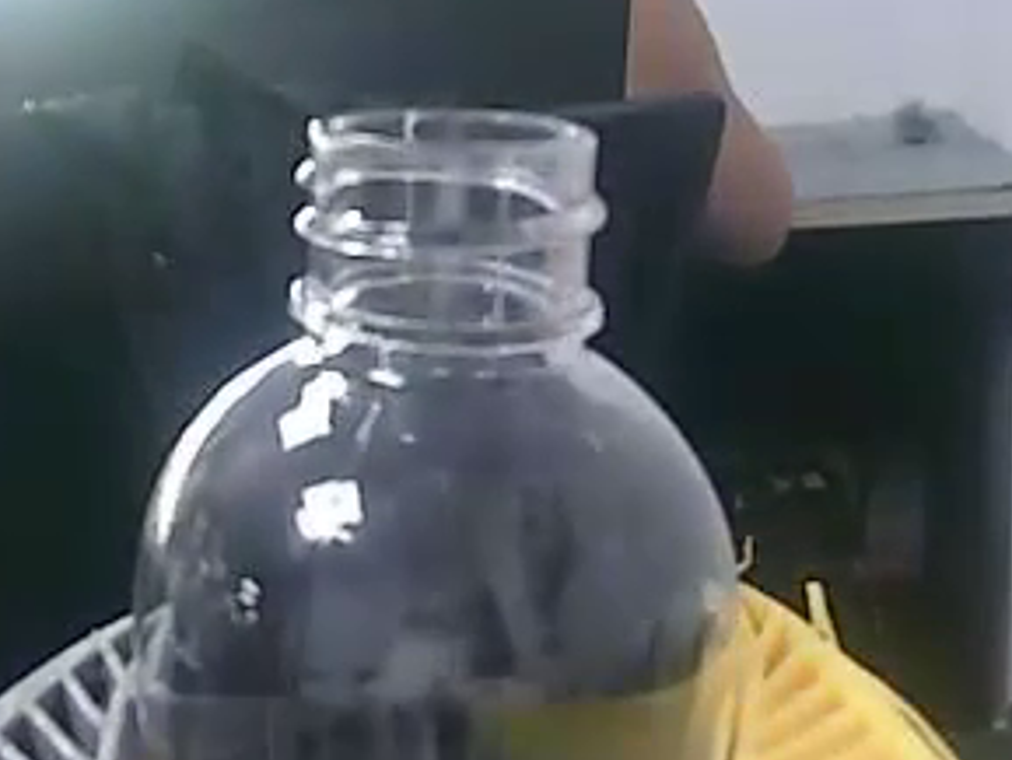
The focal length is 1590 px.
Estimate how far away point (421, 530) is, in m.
0.10
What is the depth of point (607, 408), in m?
0.11
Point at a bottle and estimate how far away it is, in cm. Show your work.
Position in the image: (435, 576)
Opposite edges: (141, 660), (733, 660)
Size in the image = 733 - 141 = 592 px
Real size ≈ 4.0 cm
Depth = focal length * real size / size in the image = 1590 * 4.0 / 592 = 10.7 cm
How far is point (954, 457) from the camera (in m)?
1.65
